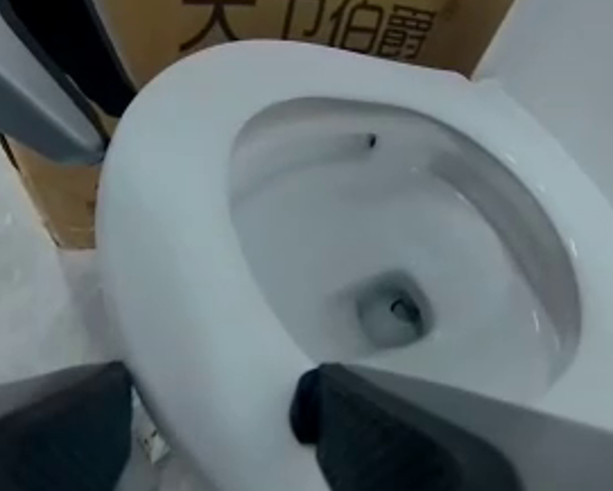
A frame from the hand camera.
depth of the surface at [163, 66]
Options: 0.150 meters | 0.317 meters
0.317 meters
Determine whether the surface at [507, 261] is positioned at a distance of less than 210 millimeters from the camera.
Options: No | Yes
No
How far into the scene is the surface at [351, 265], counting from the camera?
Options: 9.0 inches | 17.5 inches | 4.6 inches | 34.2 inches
17.5 inches
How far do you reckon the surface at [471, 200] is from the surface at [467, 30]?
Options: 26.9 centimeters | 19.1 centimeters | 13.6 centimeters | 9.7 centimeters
26.9 centimeters
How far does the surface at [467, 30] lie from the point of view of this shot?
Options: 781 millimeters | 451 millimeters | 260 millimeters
451 millimeters
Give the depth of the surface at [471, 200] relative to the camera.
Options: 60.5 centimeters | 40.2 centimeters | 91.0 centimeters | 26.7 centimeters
40.2 centimeters
